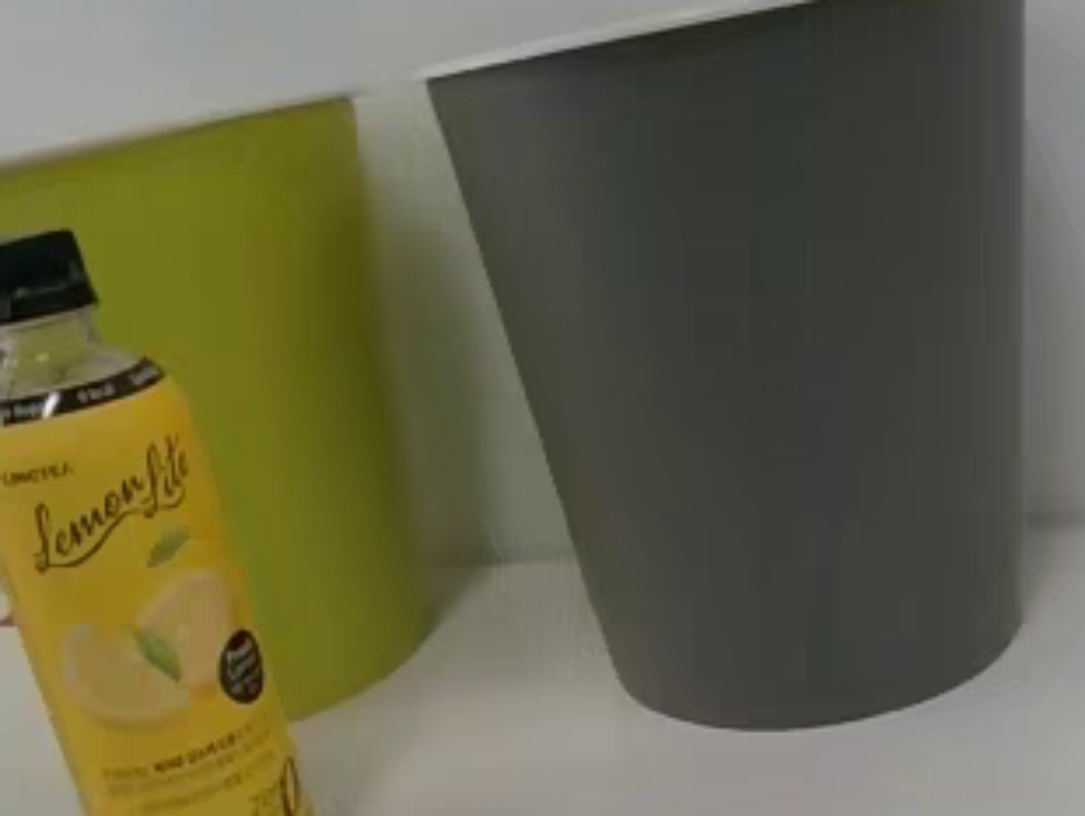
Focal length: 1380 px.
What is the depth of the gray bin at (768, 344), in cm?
44.5
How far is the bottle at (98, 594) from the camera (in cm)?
36.4
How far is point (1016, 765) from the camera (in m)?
0.424
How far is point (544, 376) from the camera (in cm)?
46.0
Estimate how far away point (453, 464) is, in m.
0.670
